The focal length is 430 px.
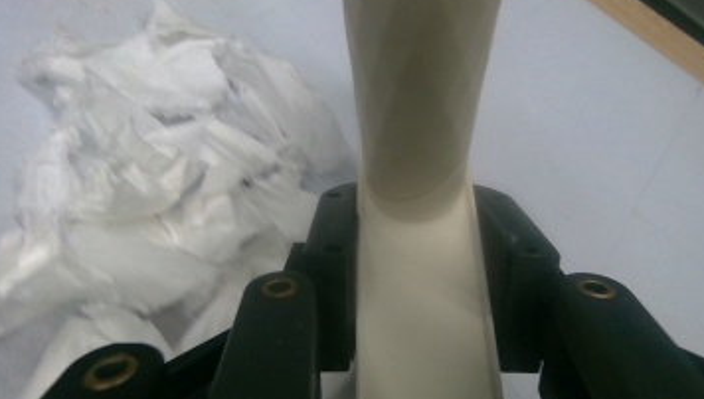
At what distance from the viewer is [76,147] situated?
170 mm

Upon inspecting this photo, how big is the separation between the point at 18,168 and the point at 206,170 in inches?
2.52

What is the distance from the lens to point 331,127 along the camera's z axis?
7.81 inches

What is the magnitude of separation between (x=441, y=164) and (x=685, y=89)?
0.947ft

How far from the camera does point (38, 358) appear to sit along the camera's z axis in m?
0.134

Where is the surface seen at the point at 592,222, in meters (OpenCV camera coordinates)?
(0.119, 0.011, 0.205)

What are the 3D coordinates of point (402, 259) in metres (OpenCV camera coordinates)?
(0.010, 0.012, 0.088)

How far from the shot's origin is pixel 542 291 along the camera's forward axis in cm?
7.6

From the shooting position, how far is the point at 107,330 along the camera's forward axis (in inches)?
4.69

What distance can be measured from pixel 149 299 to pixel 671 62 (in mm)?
353

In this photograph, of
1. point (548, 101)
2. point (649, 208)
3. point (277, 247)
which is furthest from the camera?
point (548, 101)

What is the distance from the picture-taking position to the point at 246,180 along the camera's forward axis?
17.6cm

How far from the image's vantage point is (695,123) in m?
0.263

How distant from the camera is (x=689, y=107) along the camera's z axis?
27.0 centimetres

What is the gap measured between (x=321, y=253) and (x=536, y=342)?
0.043 meters

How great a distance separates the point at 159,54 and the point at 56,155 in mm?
64

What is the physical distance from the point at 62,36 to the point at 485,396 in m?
0.221

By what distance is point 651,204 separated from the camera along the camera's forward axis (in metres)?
0.220

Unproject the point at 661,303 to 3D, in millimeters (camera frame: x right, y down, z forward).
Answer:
(144, 48, 190)

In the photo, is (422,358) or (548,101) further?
(548,101)

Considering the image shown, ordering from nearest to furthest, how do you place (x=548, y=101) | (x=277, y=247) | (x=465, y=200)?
1. (x=465, y=200)
2. (x=277, y=247)
3. (x=548, y=101)

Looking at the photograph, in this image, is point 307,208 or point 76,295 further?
point 307,208

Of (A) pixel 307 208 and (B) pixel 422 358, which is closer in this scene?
(B) pixel 422 358
